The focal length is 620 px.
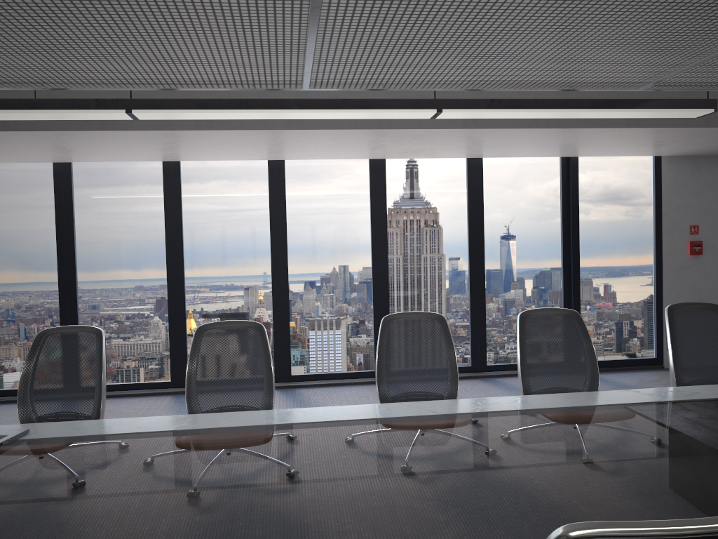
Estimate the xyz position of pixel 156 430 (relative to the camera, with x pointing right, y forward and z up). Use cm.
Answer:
(-93, 287, -74)

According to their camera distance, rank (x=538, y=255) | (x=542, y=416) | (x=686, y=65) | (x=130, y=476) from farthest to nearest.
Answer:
(x=538, y=255), (x=542, y=416), (x=686, y=65), (x=130, y=476)

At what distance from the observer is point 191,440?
271cm

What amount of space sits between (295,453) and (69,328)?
5.89ft

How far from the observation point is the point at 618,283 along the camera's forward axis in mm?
7462

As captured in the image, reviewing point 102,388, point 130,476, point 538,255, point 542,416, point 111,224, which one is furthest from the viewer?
point 538,255

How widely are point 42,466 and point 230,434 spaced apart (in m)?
0.75

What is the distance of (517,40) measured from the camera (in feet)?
7.52

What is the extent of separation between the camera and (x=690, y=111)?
14.3 ft

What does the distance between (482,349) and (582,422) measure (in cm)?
454

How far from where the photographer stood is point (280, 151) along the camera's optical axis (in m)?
6.18

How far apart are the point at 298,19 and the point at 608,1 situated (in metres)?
0.98

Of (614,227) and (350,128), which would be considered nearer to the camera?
(350,128)

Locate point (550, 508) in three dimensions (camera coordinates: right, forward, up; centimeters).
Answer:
(59, 192, -74)

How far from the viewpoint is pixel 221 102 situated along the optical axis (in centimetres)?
398

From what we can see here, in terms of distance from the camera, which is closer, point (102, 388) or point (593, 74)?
point (593, 74)

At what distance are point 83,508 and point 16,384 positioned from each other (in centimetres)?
554

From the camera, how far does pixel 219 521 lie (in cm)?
189

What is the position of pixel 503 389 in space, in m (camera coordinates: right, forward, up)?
(1.54, 6.66, -1.29)

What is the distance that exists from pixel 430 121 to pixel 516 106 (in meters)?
1.12

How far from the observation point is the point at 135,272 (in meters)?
6.87

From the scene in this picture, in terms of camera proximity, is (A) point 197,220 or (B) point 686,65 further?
(A) point 197,220

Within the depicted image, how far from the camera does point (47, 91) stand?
4855 mm
